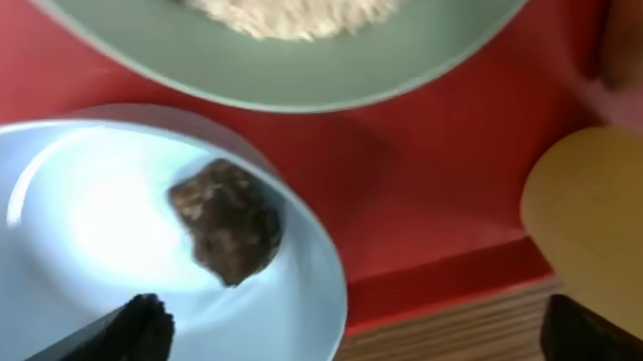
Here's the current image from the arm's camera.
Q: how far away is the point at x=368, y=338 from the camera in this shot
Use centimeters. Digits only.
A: 20.3
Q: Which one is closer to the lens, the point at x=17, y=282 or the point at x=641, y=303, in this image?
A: point at x=641, y=303
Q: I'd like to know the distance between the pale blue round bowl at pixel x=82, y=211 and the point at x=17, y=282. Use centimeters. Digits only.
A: 3.3
